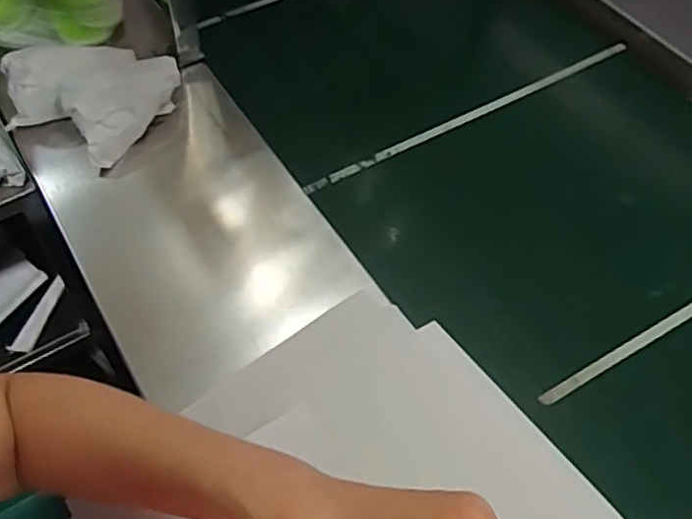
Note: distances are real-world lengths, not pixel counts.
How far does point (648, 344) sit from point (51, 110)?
0.646 m

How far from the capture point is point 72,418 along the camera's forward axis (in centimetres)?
34.4

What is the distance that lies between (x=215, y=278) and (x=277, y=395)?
609 millimetres

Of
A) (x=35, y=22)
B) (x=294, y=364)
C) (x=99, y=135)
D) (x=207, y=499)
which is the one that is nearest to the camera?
(x=207, y=499)

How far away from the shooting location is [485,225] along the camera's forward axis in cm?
111.3

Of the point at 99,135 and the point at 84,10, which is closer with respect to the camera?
the point at 99,135

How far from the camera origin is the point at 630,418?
1.911ft

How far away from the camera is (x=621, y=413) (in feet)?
1.914

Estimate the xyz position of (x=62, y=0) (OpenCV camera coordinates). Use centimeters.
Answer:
(-34.5, -31.5, 74.2)

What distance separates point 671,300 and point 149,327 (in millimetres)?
771

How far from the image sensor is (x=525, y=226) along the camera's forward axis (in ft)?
3.558

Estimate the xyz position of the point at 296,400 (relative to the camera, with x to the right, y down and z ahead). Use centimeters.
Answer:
(-3.7, 10.4, 45.7)

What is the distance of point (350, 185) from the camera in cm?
115.1

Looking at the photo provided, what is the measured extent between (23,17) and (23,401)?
56.1 cm

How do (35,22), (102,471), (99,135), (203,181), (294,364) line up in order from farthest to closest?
(203,181) → (35,22) → (99,135) → (294,364) → (102,471)

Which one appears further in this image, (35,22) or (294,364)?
(35,22)

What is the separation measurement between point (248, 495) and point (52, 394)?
160mm

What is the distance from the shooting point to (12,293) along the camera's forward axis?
3.106 ft

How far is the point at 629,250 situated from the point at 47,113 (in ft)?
2.812

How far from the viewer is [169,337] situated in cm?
107.7

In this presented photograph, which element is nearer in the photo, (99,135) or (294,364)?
(294,364)

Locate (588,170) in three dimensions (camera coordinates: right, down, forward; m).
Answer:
(0.357, -0.132, 1.001)

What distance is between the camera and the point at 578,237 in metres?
1.065
